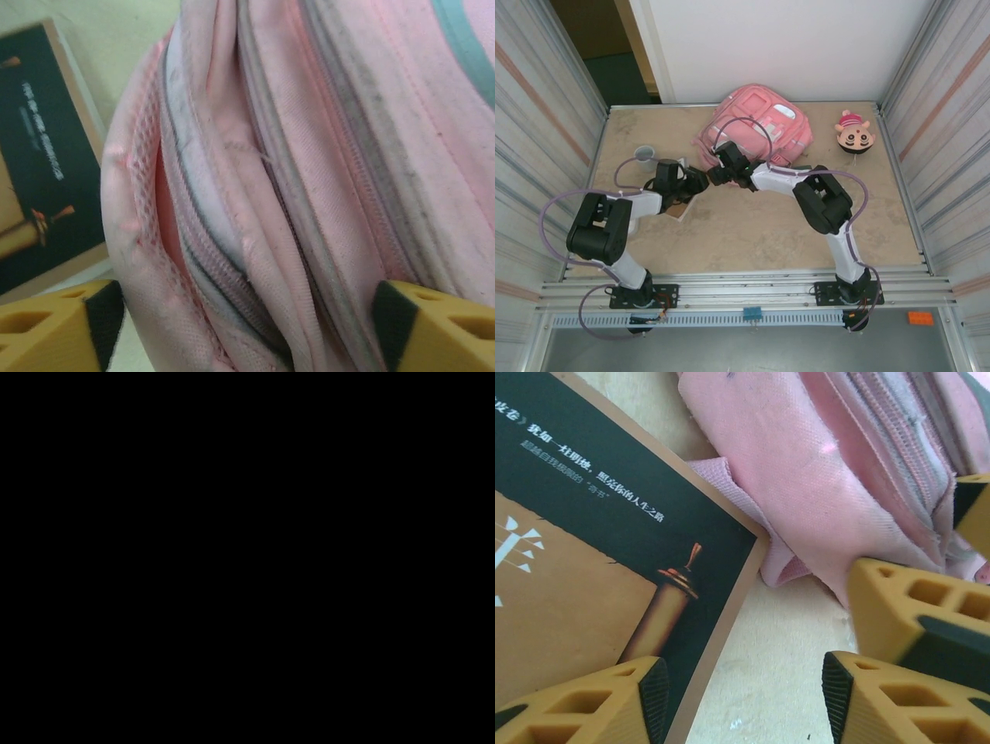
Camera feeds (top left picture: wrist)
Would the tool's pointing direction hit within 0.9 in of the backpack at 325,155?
no

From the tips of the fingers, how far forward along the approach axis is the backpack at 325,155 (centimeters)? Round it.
2 cm

